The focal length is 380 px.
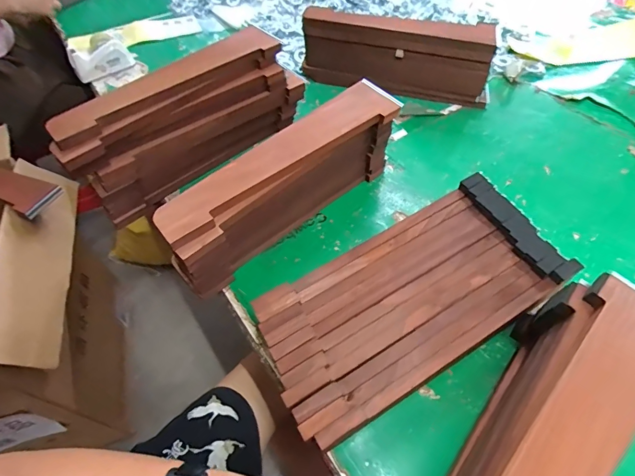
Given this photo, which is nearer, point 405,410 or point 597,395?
point 597,395

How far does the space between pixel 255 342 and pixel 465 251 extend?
11.12 inches

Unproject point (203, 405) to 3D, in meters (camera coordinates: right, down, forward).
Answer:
(-0.167, 0.245, 0.560)

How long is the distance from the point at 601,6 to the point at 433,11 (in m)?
0.465

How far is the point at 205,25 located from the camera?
40.05 inches

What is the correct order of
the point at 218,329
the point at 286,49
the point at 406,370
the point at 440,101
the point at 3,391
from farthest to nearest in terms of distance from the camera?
the point at 218,329, the point at 286,49, the point at 440,101, the point at 3,391, the point at 406,370

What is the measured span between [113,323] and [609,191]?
116.8 centimetres

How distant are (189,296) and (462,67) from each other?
998 mm

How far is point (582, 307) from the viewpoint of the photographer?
0.351 m

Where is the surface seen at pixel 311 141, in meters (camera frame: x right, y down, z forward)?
(-0.007, -0.120, 0.477)

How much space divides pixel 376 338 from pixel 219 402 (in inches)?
11.29

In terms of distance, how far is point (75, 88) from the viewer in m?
1.011

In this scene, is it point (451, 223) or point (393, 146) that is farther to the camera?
point (393, 146)

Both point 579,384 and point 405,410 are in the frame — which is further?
point 405,410

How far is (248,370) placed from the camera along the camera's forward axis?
0.661m

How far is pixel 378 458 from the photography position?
40.1cm

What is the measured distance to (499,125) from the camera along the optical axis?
70.9cm

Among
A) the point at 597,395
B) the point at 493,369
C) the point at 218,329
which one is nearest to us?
the point at 597,395

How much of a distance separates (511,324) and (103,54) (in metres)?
0.924

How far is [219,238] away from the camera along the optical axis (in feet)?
1.388

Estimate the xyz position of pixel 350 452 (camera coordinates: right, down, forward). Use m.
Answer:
(0.035, 0.225, 0.402)

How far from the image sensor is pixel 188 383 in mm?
1090

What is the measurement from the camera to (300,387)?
38.9 cm
